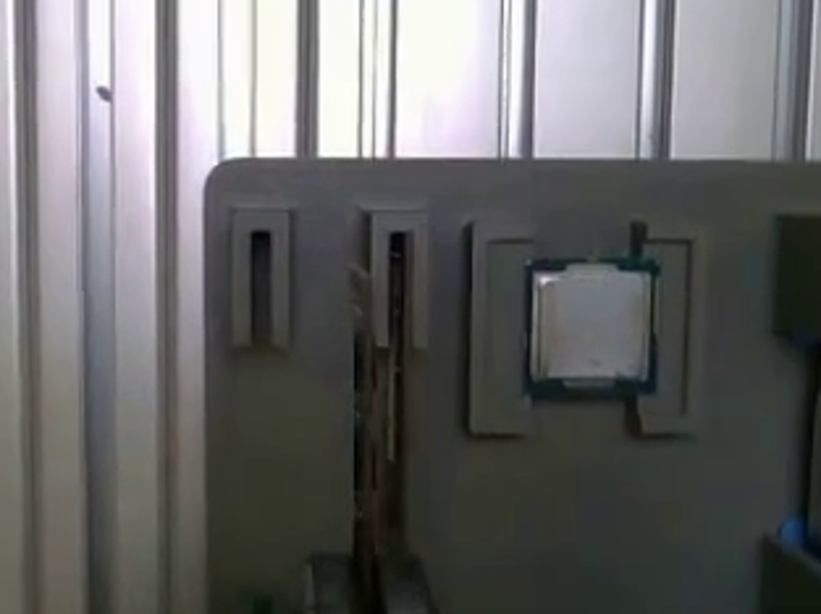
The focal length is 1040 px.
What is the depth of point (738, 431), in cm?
29.2
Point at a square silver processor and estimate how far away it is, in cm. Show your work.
Pixel: (594, 310)
Edge pixels: (592, 263), (592, 387)
Span in the image = 387 - 263 = 124 px
True span ≈ 3.3 cm
Distance from the camera = focal length * true span / span in the image = 1040 * 3.3 / 124 = 27.7 cm
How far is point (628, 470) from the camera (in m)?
0.29
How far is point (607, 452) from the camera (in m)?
0.29
